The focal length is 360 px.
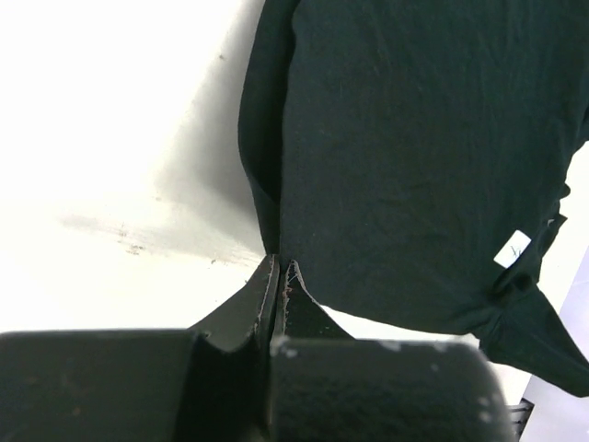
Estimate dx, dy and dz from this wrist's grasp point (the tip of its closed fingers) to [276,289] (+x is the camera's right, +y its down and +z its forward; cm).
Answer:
(0.0, 0.2, -4.3)

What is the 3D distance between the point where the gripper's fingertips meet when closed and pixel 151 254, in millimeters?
116

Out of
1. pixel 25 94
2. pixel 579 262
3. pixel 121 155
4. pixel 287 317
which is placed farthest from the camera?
pixel 579 262

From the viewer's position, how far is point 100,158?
0.199 meters

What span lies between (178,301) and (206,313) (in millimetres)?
25

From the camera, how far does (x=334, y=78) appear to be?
27.3cm

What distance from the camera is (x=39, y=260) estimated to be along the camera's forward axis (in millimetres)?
195

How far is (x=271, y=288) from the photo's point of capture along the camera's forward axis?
0.347ft

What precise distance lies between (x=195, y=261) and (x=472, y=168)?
0.324 m

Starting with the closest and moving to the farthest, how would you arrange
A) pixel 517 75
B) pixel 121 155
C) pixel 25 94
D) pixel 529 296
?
pixel 25 94 < pixel 121 155 < pixel 517 75 < pixel 529 296

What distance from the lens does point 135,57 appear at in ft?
0.641

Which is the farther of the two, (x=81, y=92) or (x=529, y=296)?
(x=529, y=296)

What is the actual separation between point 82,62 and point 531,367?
1.865 ft

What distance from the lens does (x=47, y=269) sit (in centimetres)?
19.8

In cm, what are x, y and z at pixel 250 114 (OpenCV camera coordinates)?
(-2.8, -7.3, 23.8)

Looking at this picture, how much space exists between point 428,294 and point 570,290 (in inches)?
22.00

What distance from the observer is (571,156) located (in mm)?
485

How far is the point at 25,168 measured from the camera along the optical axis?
18.1 cm

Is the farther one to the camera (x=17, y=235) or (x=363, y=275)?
(x=363, y=275)

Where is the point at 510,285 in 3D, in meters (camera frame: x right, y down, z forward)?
(0.302, 0.084, 0.498)

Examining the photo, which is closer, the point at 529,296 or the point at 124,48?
the point at 124,48

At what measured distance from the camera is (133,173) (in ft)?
0.691

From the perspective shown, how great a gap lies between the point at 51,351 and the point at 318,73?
10.43 inches

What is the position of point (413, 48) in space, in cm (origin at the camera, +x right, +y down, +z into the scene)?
(10.3, -15.0, 30.5)

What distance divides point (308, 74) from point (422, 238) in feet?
0.705

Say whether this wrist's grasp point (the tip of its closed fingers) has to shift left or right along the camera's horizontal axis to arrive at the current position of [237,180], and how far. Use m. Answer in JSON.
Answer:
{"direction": "left", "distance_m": 0.033}

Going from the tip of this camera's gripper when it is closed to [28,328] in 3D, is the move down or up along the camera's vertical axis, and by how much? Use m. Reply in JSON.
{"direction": "down", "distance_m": 0.041}
